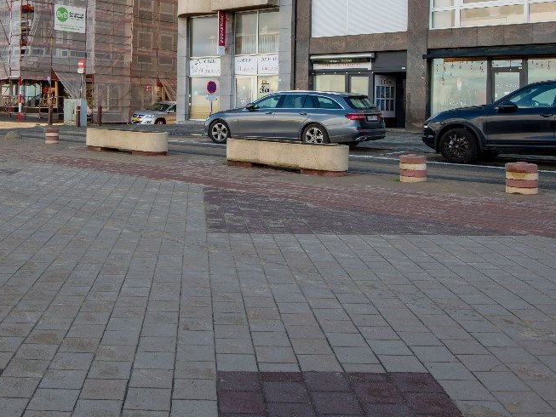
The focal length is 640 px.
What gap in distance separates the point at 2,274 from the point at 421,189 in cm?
736

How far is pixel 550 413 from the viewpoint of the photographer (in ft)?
11.5

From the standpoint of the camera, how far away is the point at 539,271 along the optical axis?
6.21 metres

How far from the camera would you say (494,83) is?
907 inches

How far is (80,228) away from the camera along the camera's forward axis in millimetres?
7154

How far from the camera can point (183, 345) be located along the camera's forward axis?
13.2 ft

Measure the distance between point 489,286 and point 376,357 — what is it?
196 cm

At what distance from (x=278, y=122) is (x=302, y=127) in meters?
0.78

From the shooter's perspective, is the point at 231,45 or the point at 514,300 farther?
the point at 231,45

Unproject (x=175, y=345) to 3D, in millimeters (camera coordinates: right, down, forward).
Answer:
(-641, 818, 4009)

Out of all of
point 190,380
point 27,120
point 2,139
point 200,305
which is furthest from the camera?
point 27,120

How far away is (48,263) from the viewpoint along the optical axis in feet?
18.6

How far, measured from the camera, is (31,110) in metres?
38.0

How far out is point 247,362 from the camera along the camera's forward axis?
3.84m

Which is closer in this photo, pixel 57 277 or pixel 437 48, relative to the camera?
pixel 57 277

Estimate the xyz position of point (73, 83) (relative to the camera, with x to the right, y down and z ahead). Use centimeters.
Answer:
(-1289, -779, 3848)

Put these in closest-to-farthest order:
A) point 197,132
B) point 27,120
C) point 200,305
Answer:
point 200,305
point 197,132
point 27,120

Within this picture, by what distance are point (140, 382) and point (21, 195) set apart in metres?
6.52

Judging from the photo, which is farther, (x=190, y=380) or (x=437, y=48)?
(x=437, y=48)

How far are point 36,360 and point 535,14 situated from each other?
854 inches

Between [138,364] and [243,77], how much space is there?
26.5 metres

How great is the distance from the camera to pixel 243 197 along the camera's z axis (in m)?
9.78

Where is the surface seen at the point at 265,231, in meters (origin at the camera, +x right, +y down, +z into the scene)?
(-0.18, 0.24, 7.34)
